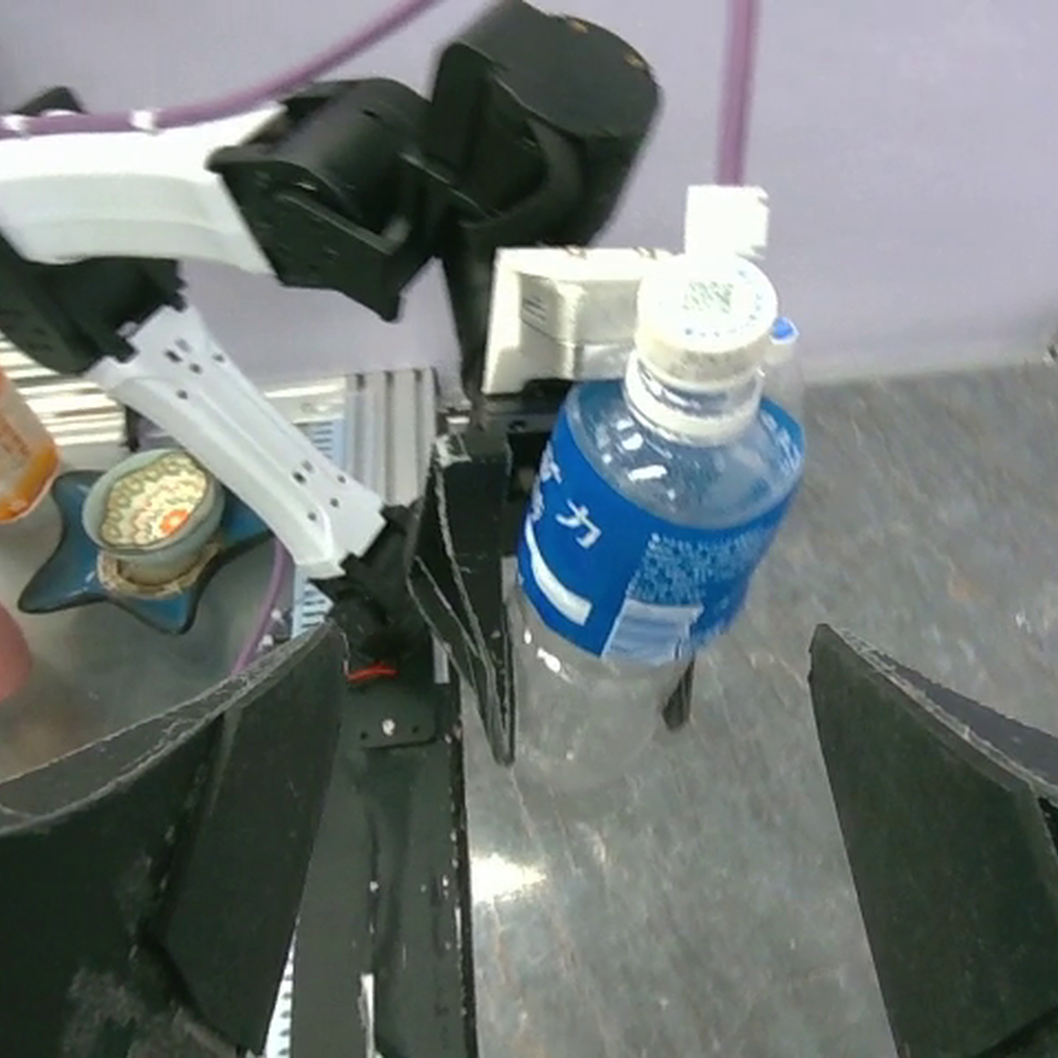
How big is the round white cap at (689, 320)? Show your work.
Physical span ≈ 2.9 cm
Opposite edges: (638, 320), (774, 320)
Span in pixels = 774 - 638 = 136 px
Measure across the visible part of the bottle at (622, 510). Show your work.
Physical span ≈ 6.0 cm
Opposite edges: (539, 471), (750, 572)
Span in pixels = sqrt((750 - 539)^2 + (572 - 471)^2) = 234 px
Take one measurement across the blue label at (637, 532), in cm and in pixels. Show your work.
Physical span ≈ 6.9 cm
Opposite edges: (523, 532), (774, 532)
Span in pixels = 774 - 523 = 251 px
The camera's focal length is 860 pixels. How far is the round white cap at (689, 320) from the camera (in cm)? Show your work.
Depth = focal length * physical span / span in pixels = 860 * 2.9 / 136 = 18.3 cm
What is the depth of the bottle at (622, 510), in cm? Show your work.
Depth = focal length * physical span / span in pixels = 860 * 6.0 / 234 = 22.1 cm
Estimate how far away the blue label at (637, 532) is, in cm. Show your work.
Depth = focal length * physical span / span in pixels = 860 * 6.9 / 251 = 23.6 cm
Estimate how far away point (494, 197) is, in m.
0.293
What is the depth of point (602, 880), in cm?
61.4
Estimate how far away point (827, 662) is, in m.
0.141
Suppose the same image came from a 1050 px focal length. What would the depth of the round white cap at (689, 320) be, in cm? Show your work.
Depth = focal length * physical span / span in pixels = 1050 * 2.9 / 136 = 22.4 cm
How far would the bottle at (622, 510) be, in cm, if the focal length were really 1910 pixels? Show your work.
Depth = focal length * physical span / span in pixels = 1910 * 6.0 / 234 = 49.0 cm
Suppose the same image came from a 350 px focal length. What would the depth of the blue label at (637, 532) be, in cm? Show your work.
Depth = focal length * physical span / span in pixels = 350 * 6.9 / 251 = 9.6 cm
